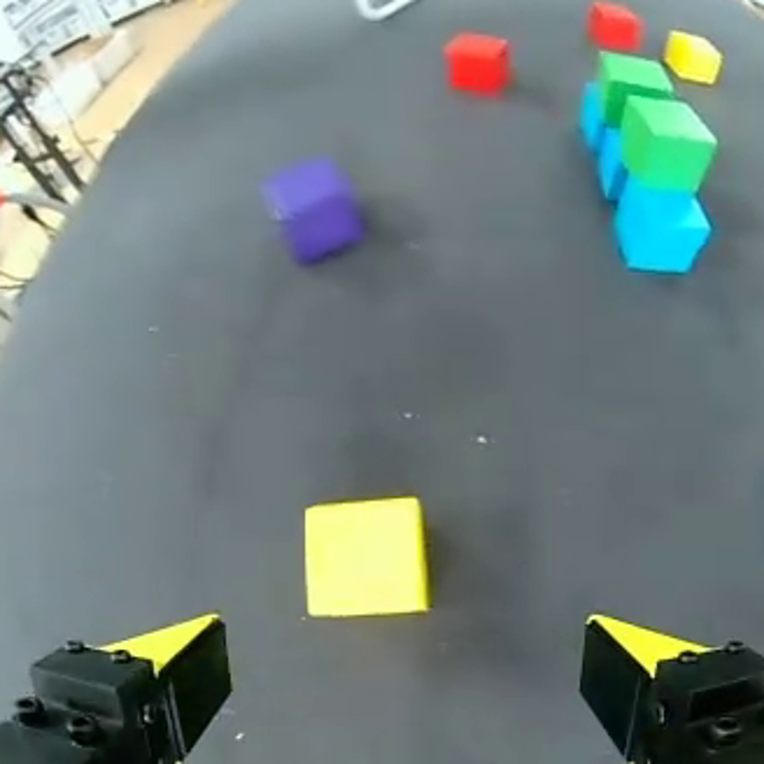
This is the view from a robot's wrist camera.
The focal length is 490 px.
<question>Which way does the green cube at (669,147) slide in the picture if it's pulled away from the yellow cube at (364,548), left or right?</question>
<answer>right</answer>
<question>If the purple cube at (310,199) were pushed sideways until it fit snugly against the red cube at (478,59), which way would it travel in the photo, left or right?</question>
<answer>right</answer>
<question>If the screen darkens row by row starting at the top, which of the green cube at (669,147) or the yellow cube at (364,548) goes dark first?</question>
<answer>the green cube</answer>
<question>If I put my fingers on the left side of the green cube at (669,147), from the camera's view, are they between the green cube at (669,147) and the red cube at (478,59)?</question>
<answer>yes</answer>
